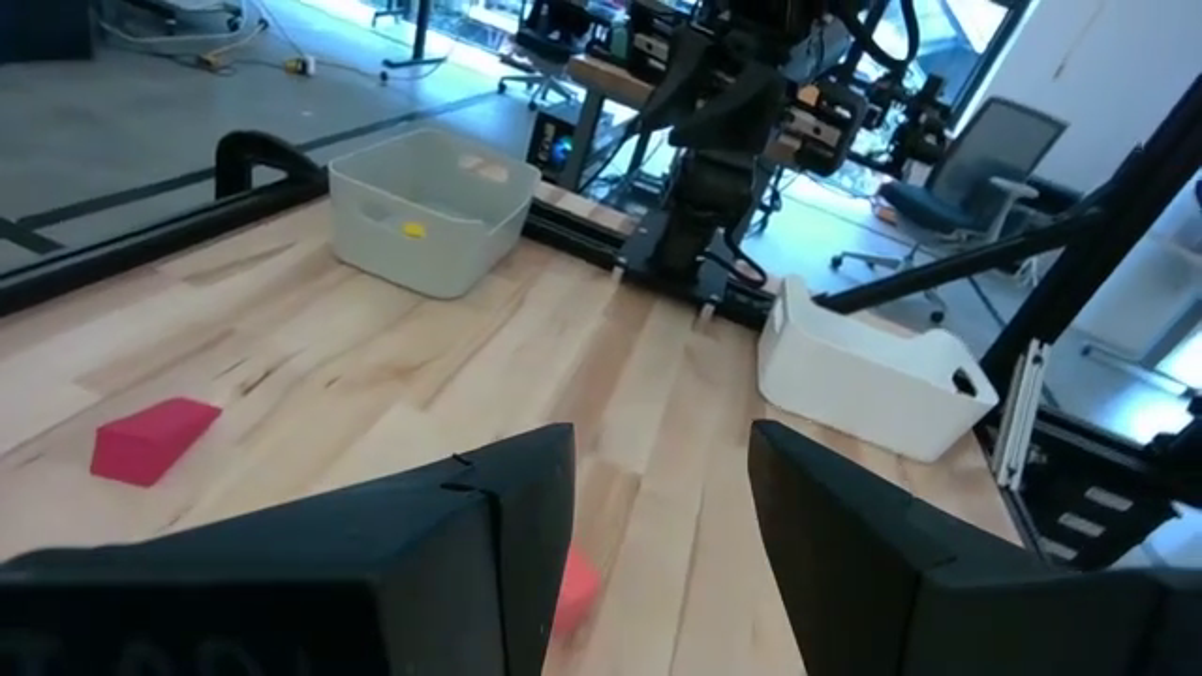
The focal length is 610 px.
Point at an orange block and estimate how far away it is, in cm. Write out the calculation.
Position in the image: (583, 581)
Edge pixels: (571, 631), (585, 559)
Size in pixels = √((585 - 571)² + (631 - 559)²) = 73 px
Real size ≈ 3.6 cm
Depth = focal length · real size / size in pixels = 610 · 3.6 / 73 = 30.1 cm
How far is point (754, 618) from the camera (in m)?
0.36
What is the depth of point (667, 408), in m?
0.51
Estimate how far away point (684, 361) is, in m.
0.57
